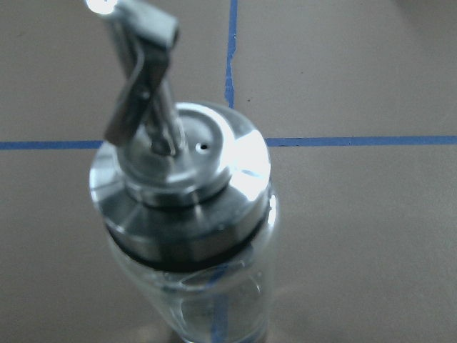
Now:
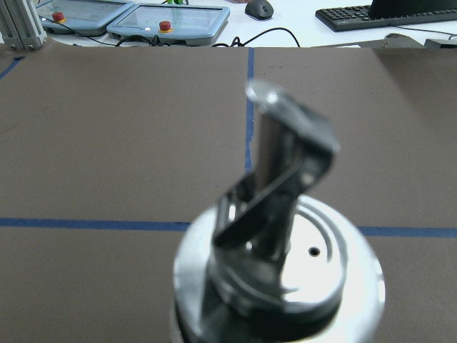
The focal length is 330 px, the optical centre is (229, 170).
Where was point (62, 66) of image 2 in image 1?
out of view
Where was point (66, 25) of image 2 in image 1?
out of view
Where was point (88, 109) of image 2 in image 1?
[65, 33]
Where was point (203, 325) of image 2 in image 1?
moved
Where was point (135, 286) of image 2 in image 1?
hidden
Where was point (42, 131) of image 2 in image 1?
[20, 58]
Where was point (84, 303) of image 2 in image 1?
[73, 213]
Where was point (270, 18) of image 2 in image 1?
out of view
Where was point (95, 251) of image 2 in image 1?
[80, 168]
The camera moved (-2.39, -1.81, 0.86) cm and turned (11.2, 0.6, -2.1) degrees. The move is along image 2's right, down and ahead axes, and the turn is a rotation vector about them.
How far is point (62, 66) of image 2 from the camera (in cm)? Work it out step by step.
Match in image 1: out of view, so can't triangulate
Depth by eye ≈ 55.1 cm
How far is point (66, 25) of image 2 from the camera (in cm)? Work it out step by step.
Match in image 1: out of view, so can't triangulate
Depth by eye ≈ 88.5 cm
